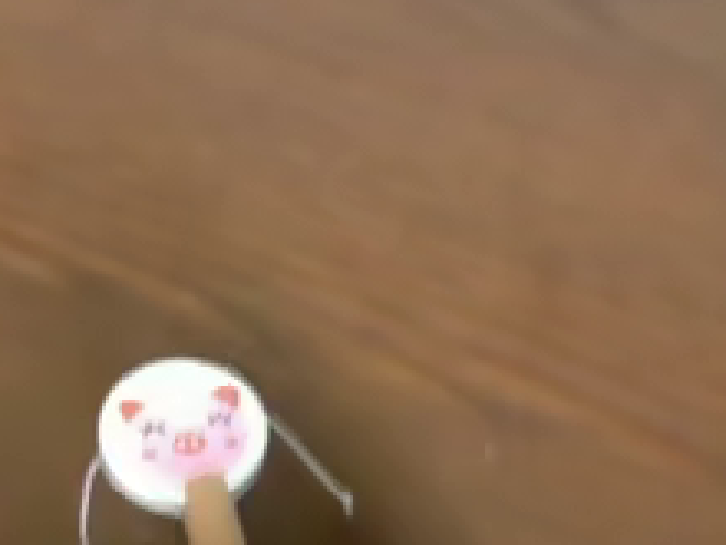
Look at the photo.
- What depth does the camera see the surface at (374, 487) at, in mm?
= 326
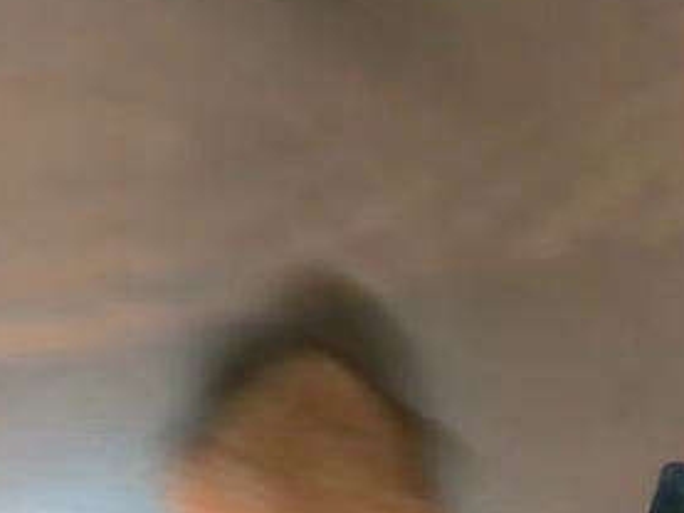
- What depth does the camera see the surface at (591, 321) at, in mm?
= 344
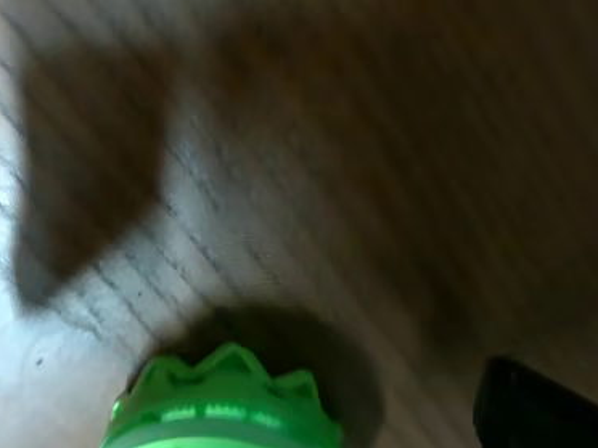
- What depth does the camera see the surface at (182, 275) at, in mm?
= 98
